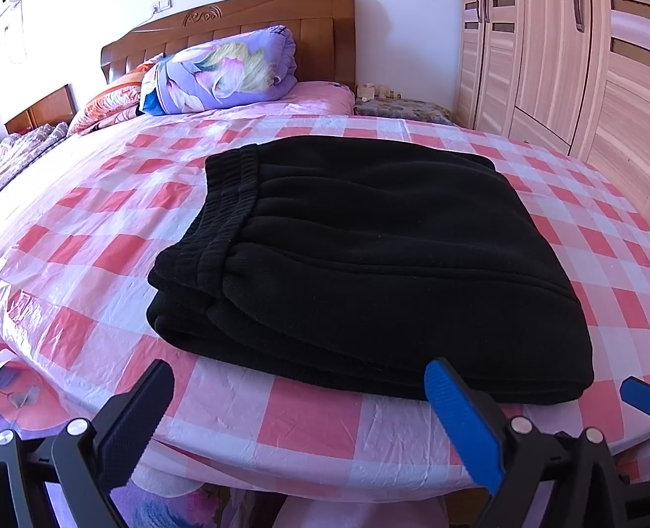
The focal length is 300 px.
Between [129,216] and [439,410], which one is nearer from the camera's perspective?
[439,410]

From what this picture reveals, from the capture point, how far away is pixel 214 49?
3.280ft

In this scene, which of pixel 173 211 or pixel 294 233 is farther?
pixel 173 211

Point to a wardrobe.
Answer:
[598, 50]

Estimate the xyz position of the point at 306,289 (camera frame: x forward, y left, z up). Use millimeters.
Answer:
(146, 9, -12)

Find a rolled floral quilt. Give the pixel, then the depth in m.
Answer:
(222,70), 1.000 m

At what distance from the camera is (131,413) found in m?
0.068

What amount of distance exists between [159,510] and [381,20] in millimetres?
2010

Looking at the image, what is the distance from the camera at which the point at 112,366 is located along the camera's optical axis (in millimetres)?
179

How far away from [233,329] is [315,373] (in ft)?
0.174

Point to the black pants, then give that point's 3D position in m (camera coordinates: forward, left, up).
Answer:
[366,258], at (0.164, -0.022, 0.003)

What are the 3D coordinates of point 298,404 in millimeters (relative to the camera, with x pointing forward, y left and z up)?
(169, 15, -84)

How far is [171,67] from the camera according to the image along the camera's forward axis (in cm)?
101.0

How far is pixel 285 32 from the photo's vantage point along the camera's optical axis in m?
1.112

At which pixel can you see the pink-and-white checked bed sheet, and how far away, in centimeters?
(94, 258), 26.6 centimeters

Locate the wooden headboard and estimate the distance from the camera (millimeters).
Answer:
(252, 16), 1252 millimeters

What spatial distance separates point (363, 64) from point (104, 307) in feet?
5.951

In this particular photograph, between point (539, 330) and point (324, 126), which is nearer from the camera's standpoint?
point (539, 330)

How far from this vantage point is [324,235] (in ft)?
0.599

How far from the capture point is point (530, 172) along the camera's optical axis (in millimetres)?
404

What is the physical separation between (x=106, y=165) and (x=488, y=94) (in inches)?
56.36

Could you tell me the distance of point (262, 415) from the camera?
0.535ft
